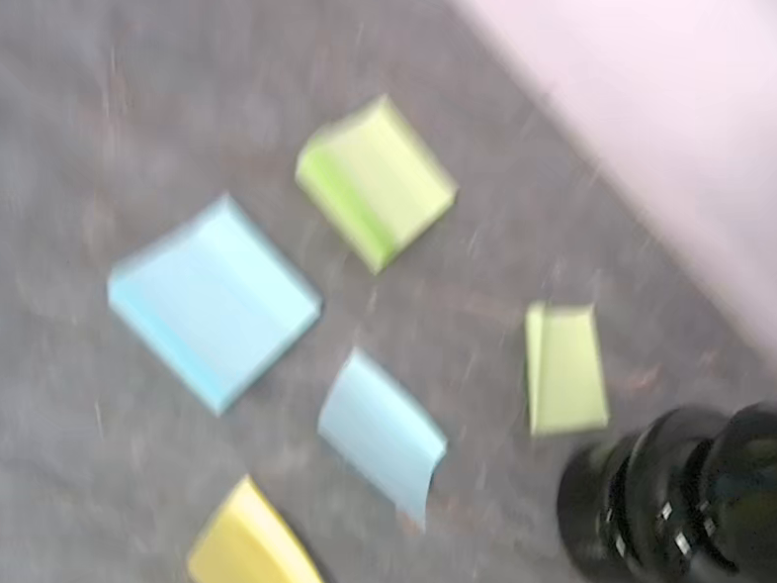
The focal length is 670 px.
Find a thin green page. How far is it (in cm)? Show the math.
Pixel: (563, 371)
Endpoints: (560, 305), (570, 432)
Apparent span = sqrt((570 - 560)**2 + (432 - 305)**2) = 127 px
Actual span ~ 8.5 cm
Distance = focal length * actual span / apparent span = 670 * 8.5 / 127 = 44.8 cm
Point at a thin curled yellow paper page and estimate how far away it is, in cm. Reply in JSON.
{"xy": [260, 582], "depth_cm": 33.3}
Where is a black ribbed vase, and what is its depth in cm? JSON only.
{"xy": [696, 504], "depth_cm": 34.5}
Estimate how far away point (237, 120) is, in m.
0.411
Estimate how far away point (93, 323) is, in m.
0.335
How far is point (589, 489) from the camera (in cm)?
40.6
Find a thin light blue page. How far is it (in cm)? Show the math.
Pixel: (383, 433)
Endpoints: (357, 471), (420, 405)
Apparent span = sqrt((420 - 357)**2 + (471 - 405)**2) = 91 px
Actual span ~ 5.2 cm
Distance = focal length * actual span / apparent span = 670 * 5.2 / 91 = 38.3 cm
